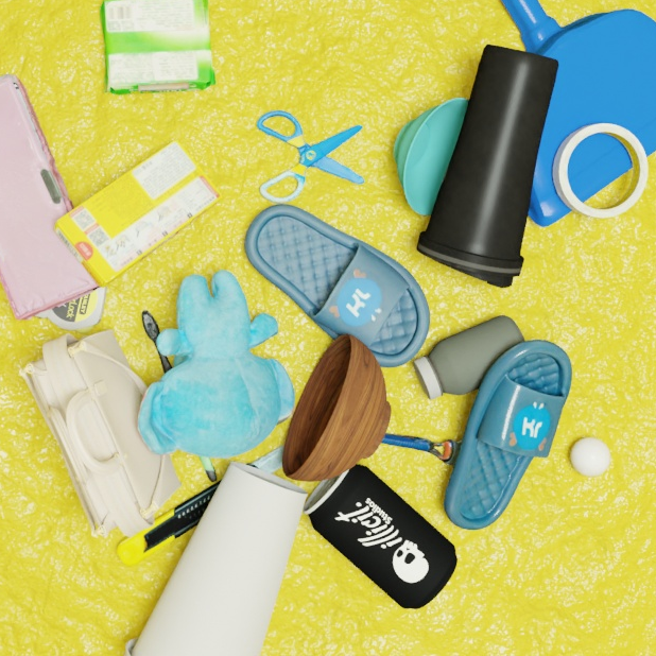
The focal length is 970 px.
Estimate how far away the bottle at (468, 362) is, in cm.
98.3
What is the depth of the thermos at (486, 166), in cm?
94.2
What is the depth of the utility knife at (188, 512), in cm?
98.2
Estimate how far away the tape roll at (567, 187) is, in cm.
97.6
